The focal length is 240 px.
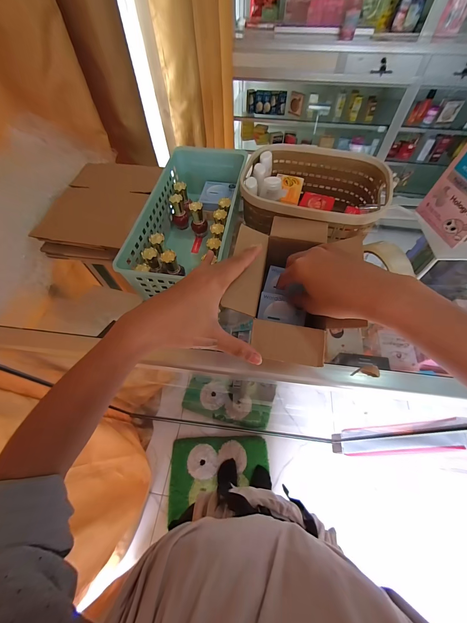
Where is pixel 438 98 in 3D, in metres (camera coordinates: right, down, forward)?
(1.051, -1.092, 1.249)

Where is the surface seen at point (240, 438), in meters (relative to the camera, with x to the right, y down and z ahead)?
(0.036, 0.620, 1.187)

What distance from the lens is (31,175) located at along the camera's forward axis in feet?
1.46

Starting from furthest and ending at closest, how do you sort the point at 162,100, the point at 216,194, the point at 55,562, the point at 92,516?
the point at 162,100, the point at 92,516, the point at 216,194, the point at 55,562

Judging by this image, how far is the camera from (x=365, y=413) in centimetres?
120.6

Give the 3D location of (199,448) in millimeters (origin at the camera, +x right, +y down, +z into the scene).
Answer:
(-165, 659, 1167)

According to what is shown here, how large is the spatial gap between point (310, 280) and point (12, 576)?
0.33m

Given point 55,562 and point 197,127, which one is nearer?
point 55,562

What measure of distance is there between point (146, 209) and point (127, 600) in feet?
1.39

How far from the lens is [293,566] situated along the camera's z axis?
0.21 metres

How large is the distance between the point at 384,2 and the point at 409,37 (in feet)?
0.65

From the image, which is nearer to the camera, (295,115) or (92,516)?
(92,516)

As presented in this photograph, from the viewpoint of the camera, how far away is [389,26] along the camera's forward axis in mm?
1217

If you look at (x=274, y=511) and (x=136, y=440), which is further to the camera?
(x=136, y=440)

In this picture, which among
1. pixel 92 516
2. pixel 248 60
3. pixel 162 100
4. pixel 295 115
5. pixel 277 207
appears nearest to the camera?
pixel 277 207

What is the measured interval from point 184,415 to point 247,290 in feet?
3.84

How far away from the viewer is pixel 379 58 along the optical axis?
1.14 meters

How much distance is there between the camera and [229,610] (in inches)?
6.73

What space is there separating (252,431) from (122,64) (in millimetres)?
1333

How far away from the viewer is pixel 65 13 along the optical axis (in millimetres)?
406

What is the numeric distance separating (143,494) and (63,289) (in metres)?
0.87

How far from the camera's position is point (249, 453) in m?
1.16

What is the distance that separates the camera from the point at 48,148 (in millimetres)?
488
